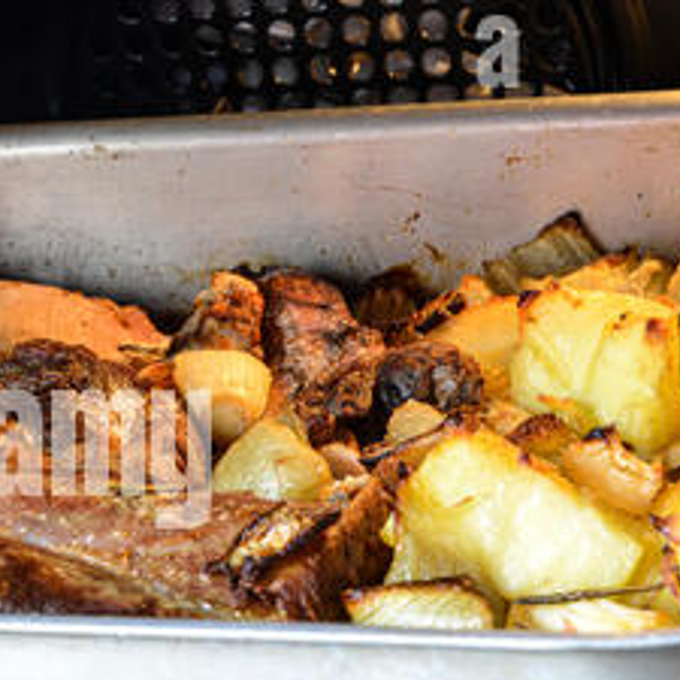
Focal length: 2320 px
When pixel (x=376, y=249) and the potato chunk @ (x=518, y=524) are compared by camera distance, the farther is pixel (x=376, y=249).
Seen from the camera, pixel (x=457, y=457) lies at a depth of 565 mm.
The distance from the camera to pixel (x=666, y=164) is 732 mm.
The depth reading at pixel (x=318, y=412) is 678 mm.
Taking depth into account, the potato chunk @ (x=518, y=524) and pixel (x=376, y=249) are 224 mm apart.
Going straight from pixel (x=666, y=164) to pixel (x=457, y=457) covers 214 mm.
